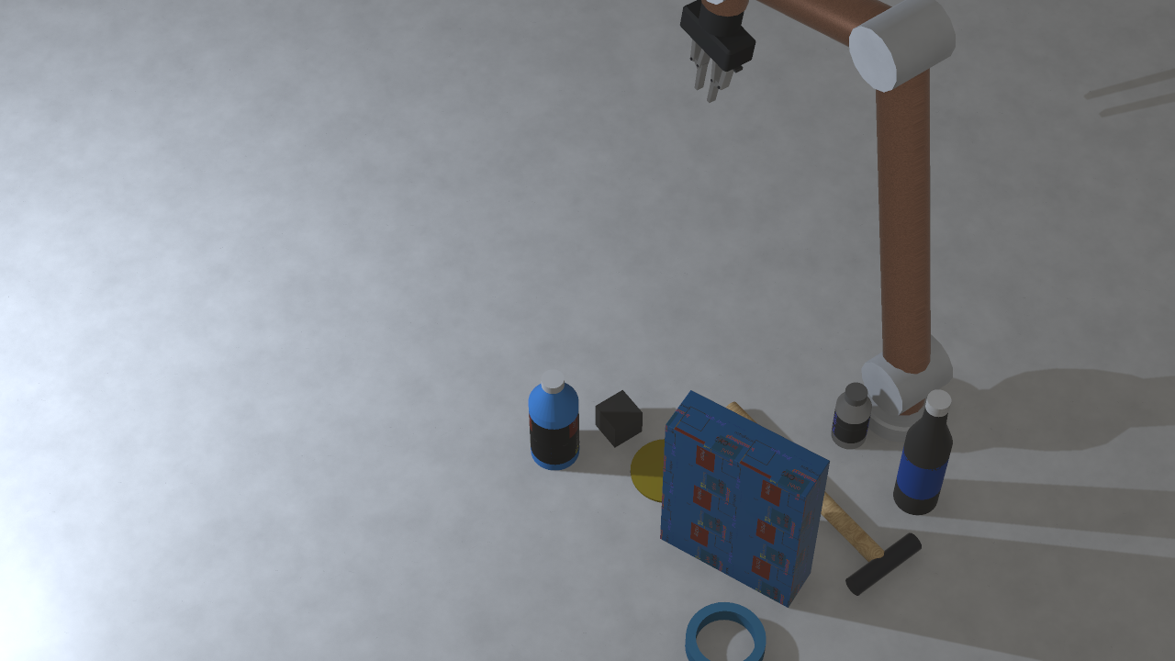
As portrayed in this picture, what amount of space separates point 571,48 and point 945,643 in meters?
1.155

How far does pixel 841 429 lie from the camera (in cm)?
267.0

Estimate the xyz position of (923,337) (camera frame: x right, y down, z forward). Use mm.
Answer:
(437, 9, 2581)

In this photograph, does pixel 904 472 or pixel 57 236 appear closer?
pixel 904 472

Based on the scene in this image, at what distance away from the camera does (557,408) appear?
2580 mm

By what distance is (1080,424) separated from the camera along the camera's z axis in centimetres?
272.2

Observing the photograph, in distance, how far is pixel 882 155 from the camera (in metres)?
2.377

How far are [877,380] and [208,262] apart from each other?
3.240 feet

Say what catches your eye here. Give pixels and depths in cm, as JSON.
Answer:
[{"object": "bottle", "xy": [924, 457], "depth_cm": 252.7}, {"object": "cube", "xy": [619, 419], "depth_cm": 267.6}]

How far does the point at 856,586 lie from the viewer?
255.1 cm

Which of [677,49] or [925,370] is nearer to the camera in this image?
[925,370]

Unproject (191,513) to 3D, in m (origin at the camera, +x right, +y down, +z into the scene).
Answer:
(-0.529, 0.245, 2.647)

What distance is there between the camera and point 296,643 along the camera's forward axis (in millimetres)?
2533

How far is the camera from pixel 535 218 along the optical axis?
9.657ft

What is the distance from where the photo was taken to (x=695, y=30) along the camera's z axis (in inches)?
104.43

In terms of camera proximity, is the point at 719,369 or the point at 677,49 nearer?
the point at 719,369

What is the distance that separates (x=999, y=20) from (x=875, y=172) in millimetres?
390

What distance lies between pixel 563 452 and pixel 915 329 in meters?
0.493
